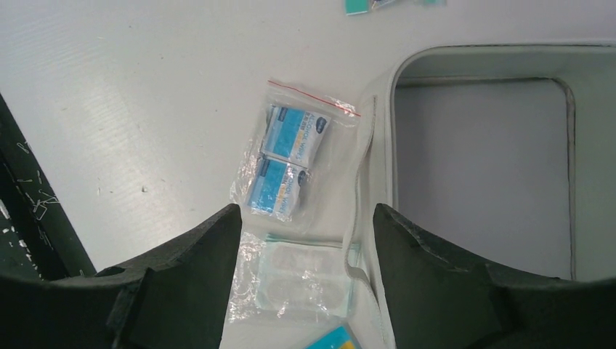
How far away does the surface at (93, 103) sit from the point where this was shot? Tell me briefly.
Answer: It's about 10.6 inches away.
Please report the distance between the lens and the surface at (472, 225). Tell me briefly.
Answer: The surface at (472, 225) sits about 11.8 inches away.
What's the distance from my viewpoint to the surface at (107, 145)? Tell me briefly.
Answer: The surface at (107, 145) sits about 10.7 inches away.
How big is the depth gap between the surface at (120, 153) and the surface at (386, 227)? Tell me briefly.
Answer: Looks like 5.8 inches.
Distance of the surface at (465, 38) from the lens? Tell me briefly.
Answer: Approximately 11.7 inches.
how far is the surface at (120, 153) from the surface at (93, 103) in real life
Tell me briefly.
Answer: Around 1.9 inches, point to point.
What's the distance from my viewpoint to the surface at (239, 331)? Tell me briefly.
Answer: Somewhere near 11.4 inches.
